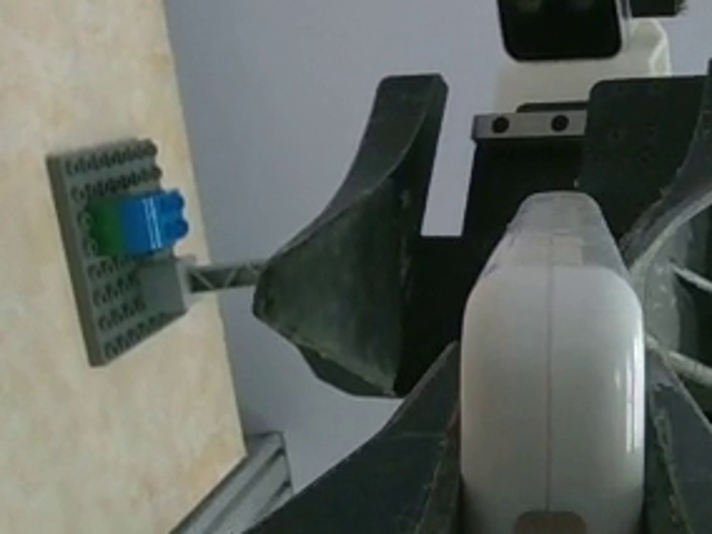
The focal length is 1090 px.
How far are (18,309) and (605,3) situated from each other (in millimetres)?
406

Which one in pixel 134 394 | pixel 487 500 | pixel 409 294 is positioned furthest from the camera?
pixel 134 394

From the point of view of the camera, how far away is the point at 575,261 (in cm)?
10.3

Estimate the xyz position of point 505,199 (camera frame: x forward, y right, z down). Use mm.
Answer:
(339, 48, -21)

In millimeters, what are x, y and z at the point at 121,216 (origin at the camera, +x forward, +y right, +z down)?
(698, -139, -31)

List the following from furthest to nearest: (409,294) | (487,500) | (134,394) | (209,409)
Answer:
(209,409), (134,394), (409,294), (487,500)

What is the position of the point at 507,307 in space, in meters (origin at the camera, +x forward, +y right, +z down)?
(0.098, 0.014, 0.004)

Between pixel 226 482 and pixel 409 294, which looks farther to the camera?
pixel 226 482

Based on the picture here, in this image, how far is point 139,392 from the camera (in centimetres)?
75.0

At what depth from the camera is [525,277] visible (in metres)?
0.10

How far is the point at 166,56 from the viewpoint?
86.4 cm

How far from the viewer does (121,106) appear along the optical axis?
77.9cm

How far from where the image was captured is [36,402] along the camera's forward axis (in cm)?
63.8

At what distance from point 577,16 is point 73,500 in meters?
0.45

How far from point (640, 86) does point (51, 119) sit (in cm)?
45.5

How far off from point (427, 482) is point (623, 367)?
0.02 metres

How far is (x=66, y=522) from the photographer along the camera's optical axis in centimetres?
64.9

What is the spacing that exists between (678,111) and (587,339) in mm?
234

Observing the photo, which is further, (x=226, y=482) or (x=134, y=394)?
(x=226, y=482)

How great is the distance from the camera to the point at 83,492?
2.206 ft

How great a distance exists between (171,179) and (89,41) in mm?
138

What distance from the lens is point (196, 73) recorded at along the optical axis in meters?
0.94

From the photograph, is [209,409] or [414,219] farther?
[209,409]
